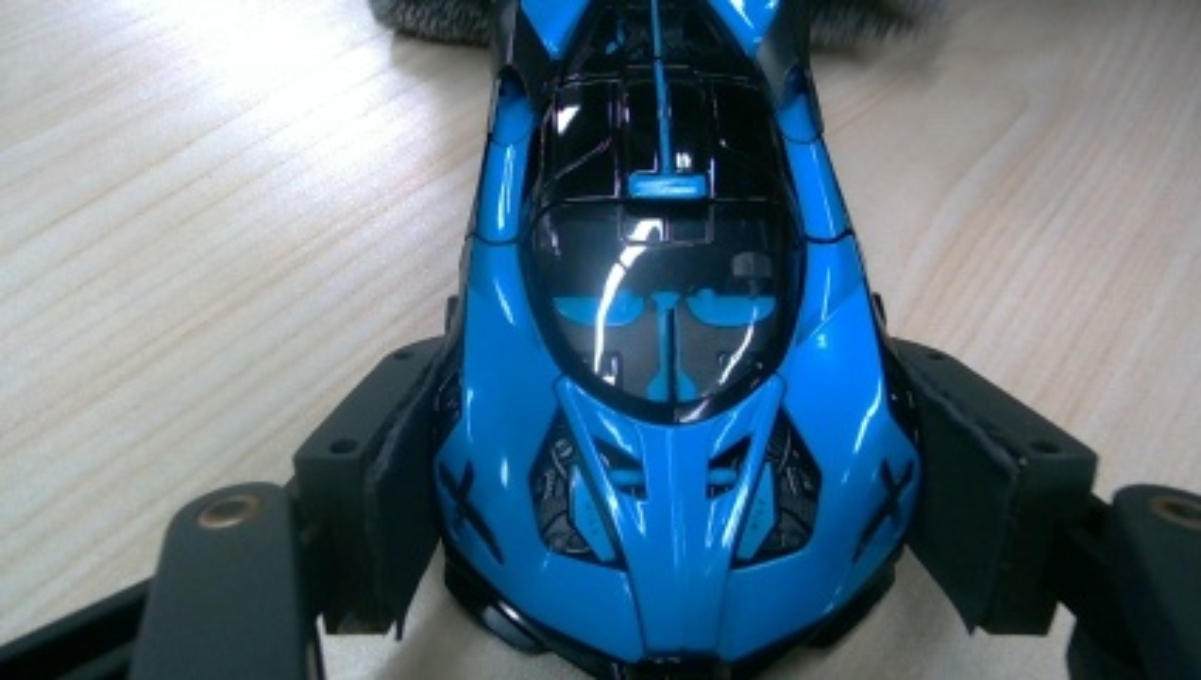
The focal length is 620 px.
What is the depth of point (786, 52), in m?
0.101
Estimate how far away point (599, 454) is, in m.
0.073
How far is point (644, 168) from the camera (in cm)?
8.3
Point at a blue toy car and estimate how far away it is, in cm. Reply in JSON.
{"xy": [678, 463], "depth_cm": 7.2}
